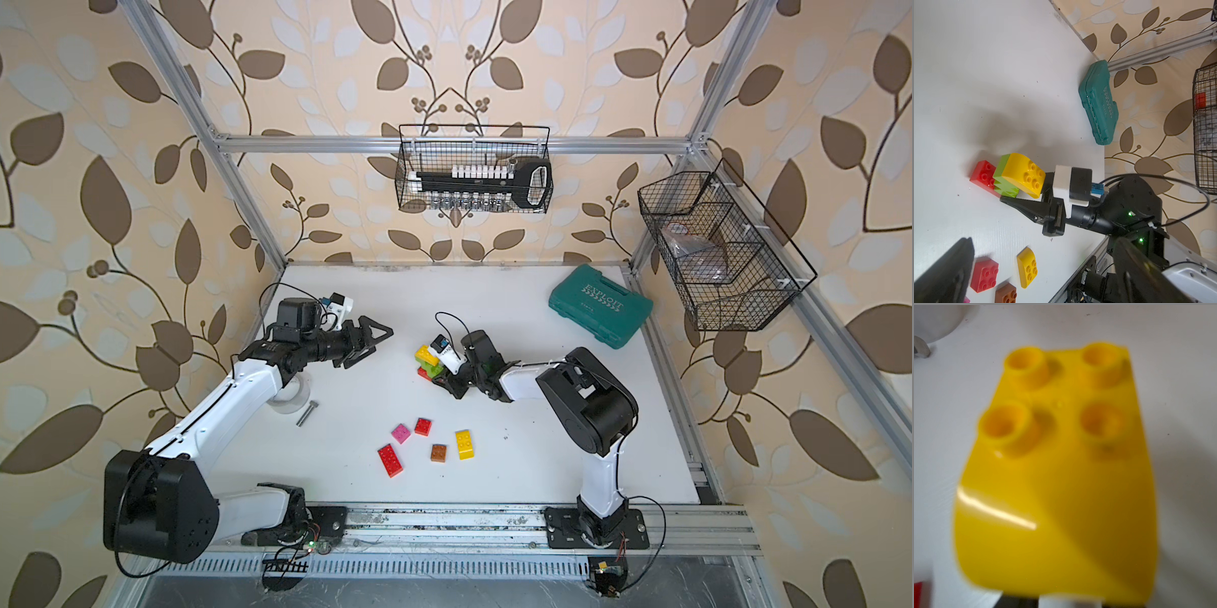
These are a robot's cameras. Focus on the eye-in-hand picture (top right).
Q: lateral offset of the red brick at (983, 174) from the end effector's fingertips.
Left by 9 centimeters.
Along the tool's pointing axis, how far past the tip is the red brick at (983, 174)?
~15 centimeters.
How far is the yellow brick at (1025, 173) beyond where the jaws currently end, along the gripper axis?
~13 centimeters.
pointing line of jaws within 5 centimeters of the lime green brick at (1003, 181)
No.
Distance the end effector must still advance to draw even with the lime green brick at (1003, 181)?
~13 centimeters.
